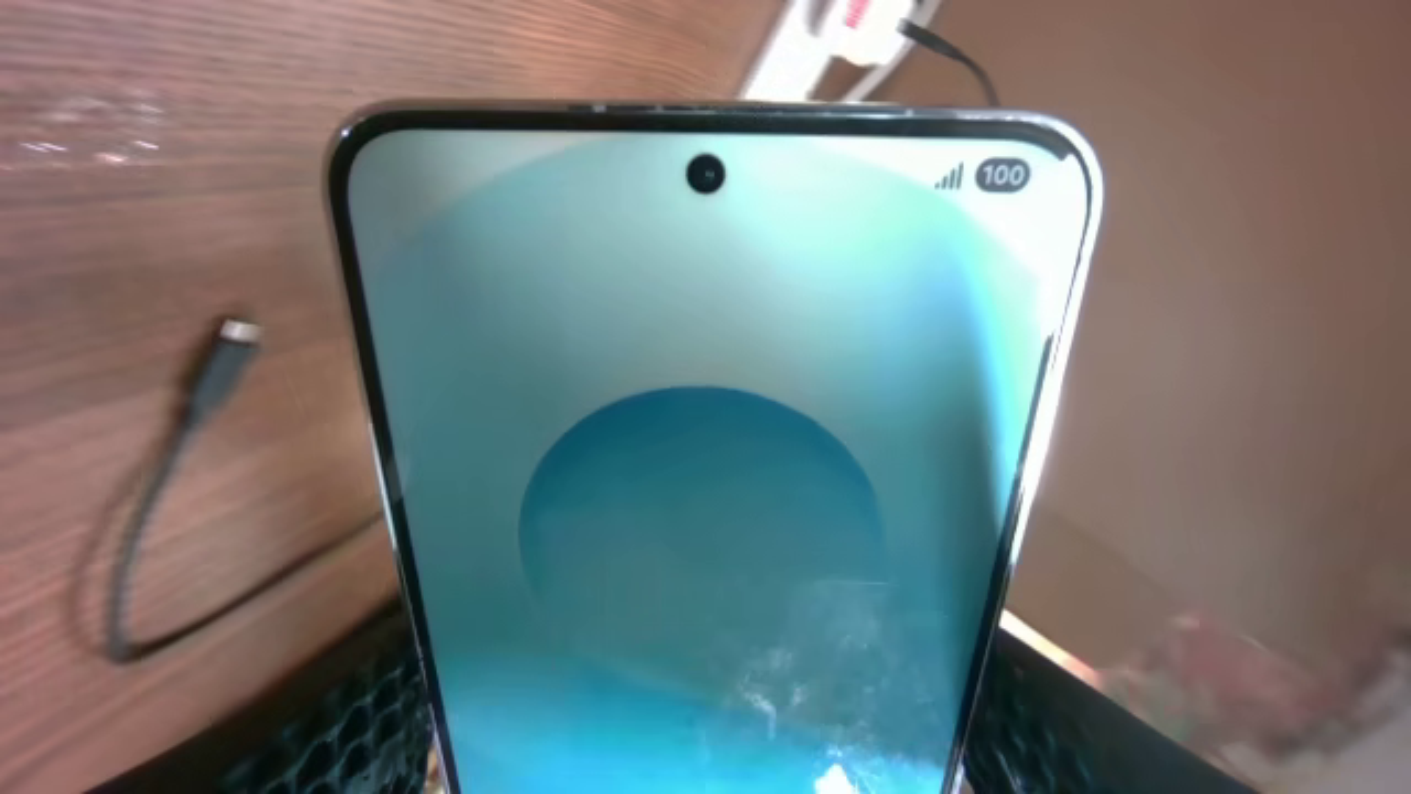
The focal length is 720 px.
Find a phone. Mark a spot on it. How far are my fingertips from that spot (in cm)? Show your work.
Where the fingertips would meet: pixel (699, 652), depth: about 9.5 cm
Phone: pixel (717, 309), depth: about 7.3 cm
Forward = object depth - fingertip depth = 7.3 - 9.5 = -2.2 cm
Right of the fingertips: about 0.2 cm
Down from the fingertips: about -4.3 cm
Distance = sqrt(forward^2 + right^2 + down^2) = sqrt((-2.2)^2 + 0.2^2 + (-4.3)^2) = 4.8 cm
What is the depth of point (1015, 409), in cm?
7.7
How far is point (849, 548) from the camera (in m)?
0.085
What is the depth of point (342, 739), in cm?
7.4
